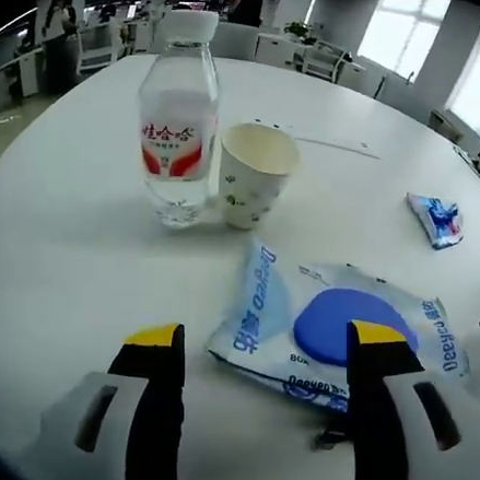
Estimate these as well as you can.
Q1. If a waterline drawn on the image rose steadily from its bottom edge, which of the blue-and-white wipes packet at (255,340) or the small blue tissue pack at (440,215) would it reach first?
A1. the blue-and-white wipes packet

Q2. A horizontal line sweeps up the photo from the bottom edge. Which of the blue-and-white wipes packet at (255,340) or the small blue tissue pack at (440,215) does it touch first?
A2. the blue-and-white wipes packet

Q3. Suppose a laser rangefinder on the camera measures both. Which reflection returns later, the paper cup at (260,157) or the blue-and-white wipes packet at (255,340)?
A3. the paper cup

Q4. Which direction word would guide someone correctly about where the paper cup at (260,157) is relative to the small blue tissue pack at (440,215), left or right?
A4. left

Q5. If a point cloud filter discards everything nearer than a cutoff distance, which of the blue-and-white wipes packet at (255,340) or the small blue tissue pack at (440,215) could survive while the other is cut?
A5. the small blue tissue pack

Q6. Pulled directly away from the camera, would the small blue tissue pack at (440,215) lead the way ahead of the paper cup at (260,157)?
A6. yes

